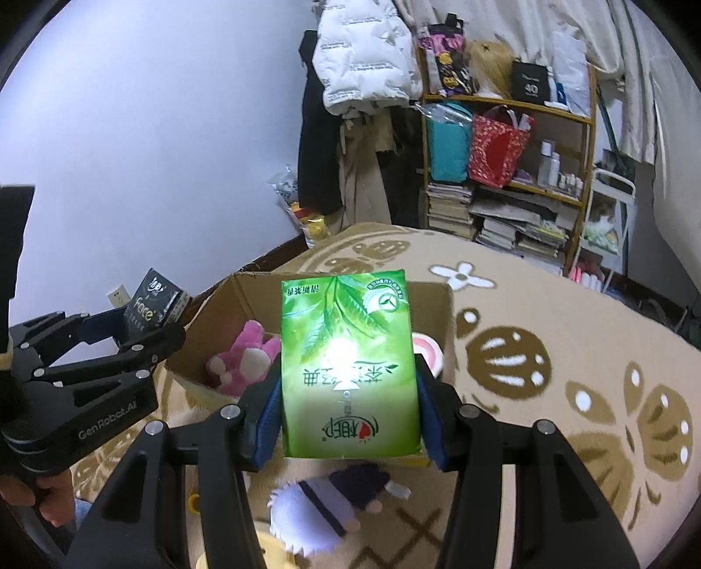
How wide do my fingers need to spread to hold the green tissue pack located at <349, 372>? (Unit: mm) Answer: 49
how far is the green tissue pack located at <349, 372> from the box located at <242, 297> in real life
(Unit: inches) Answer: 10.2
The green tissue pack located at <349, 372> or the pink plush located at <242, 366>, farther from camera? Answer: pink plush
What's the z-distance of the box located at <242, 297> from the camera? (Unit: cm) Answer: 31.4
